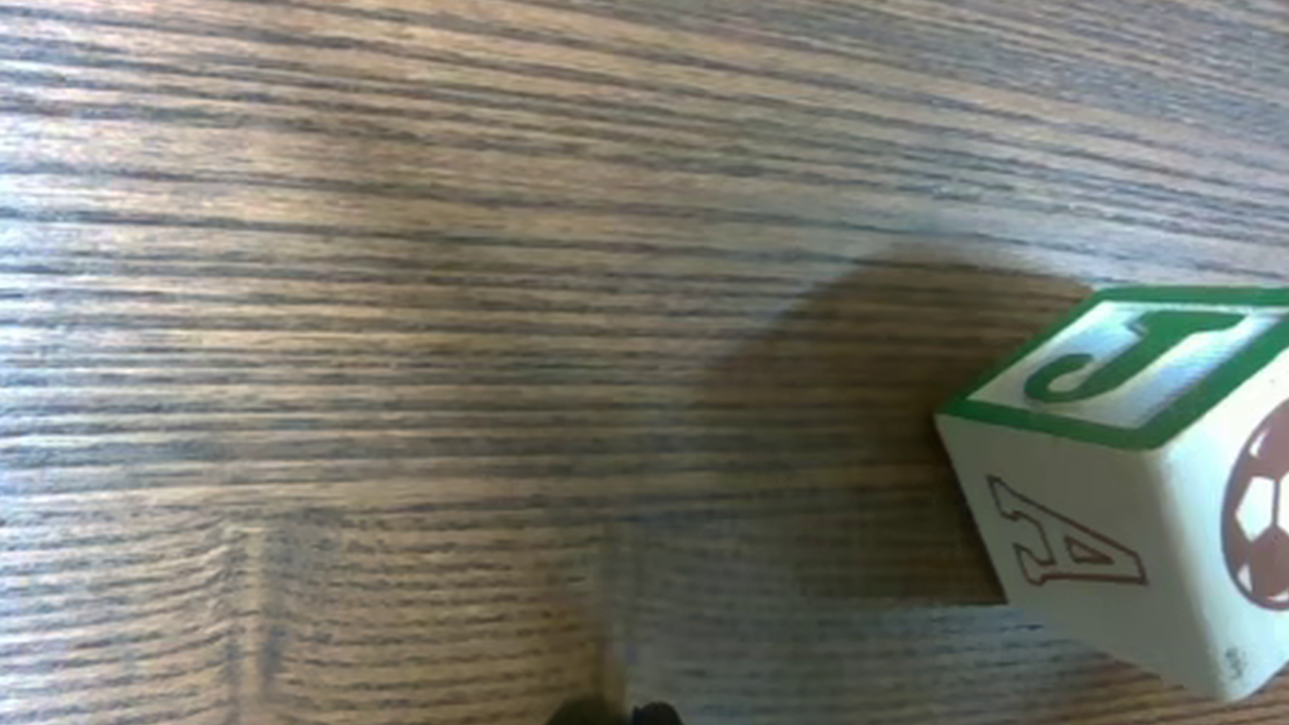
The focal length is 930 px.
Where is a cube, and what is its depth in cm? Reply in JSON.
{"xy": [1167, 443], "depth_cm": 8.1}
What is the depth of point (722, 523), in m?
0.101
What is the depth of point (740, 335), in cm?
9.8
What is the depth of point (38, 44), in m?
0.072
